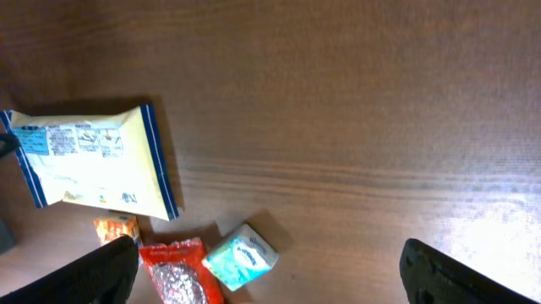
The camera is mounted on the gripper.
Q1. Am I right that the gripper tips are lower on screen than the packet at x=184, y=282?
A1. no

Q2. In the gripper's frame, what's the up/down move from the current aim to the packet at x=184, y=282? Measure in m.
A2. 0.21 down

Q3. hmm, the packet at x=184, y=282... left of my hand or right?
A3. left

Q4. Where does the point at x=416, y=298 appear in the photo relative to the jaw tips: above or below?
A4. below

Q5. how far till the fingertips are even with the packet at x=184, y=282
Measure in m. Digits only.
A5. 0.16

